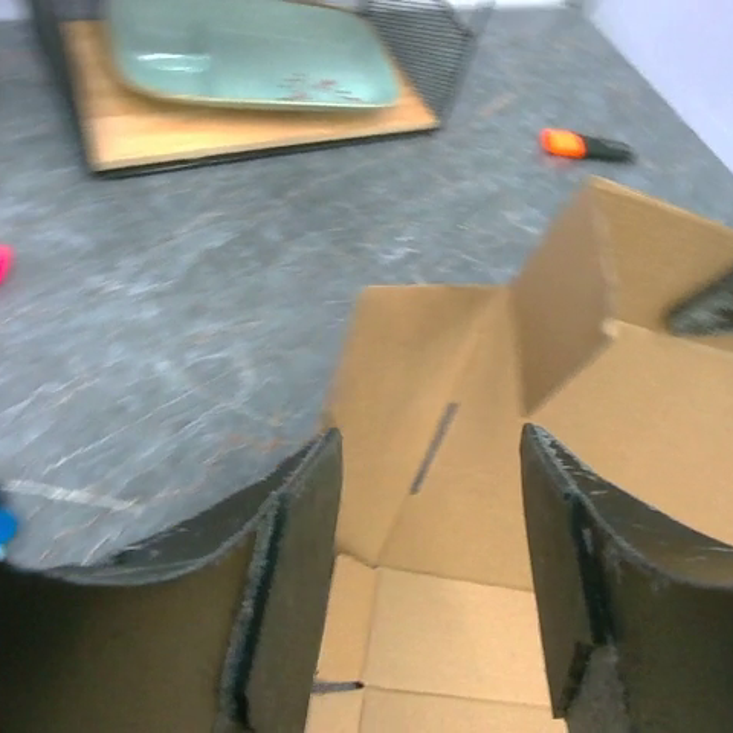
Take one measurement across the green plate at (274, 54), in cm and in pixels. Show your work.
Physical size ≈ 21.6 cm
Edges: (113, 54), (387, 54)
Size in pixels = 387 - 113 = 274 px
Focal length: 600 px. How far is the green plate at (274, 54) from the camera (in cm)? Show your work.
Depth = focal length · physical size / size in pixels = 600 · 21.6 / 274 = 47.3 cm
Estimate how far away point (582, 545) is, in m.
0.086
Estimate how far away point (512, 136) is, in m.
0.594
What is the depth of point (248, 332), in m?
0.392
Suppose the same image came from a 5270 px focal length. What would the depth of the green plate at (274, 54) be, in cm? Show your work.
Depth = focal length · physical size / size in pixels = 5270 · 21.6 / 274 = 415.4 cm
